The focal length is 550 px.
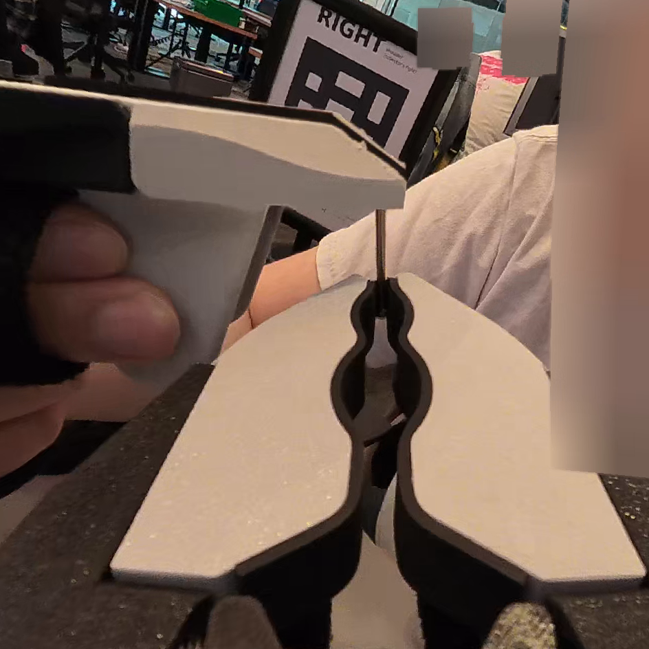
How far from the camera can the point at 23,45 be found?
1945mm

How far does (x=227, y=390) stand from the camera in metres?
0.093

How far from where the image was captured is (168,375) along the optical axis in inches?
4.94

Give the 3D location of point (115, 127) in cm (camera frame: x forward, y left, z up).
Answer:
(9.7, 3.5, 3.3)

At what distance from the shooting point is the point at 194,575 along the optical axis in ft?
0.217

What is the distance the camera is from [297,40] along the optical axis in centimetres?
72.0

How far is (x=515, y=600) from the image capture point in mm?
62

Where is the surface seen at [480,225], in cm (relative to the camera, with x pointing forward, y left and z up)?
(34.0, -10.0, 6.3)

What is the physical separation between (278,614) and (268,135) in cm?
8.1

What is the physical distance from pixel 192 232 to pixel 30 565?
66mm

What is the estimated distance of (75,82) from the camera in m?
0.134

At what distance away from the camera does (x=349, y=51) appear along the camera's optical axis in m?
0.703

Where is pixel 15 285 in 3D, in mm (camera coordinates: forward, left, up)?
(103, 53, 7)

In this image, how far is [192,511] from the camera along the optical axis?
2.89 inches
